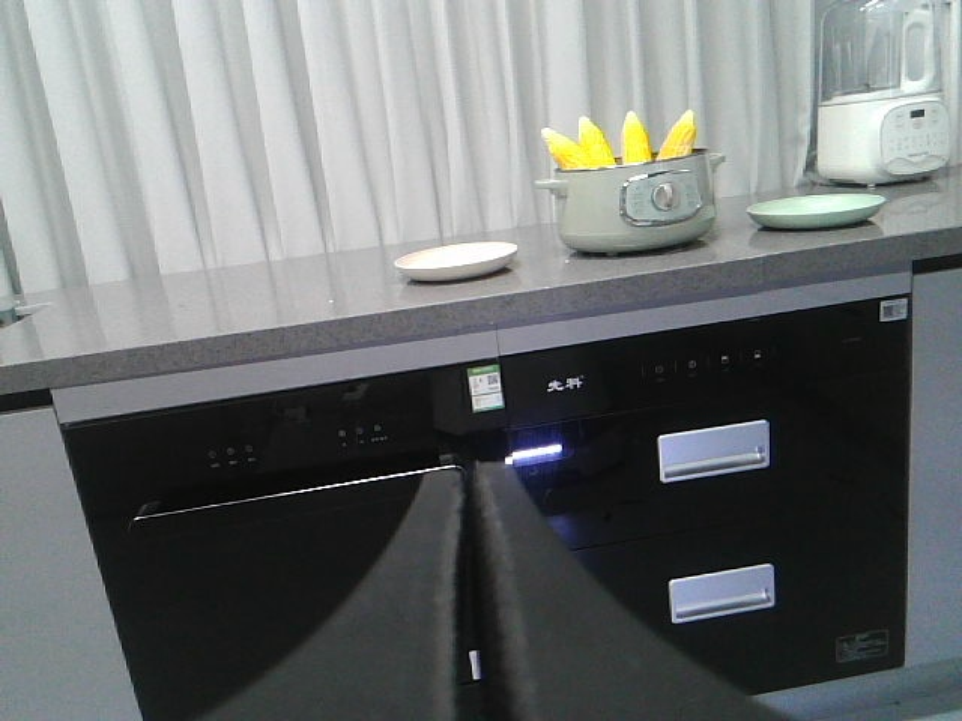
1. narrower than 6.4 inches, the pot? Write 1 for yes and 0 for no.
1
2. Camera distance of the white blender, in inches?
56.2 inches from the camera.
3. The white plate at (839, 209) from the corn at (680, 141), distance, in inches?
Roughly 10.0 inches in a straight line.
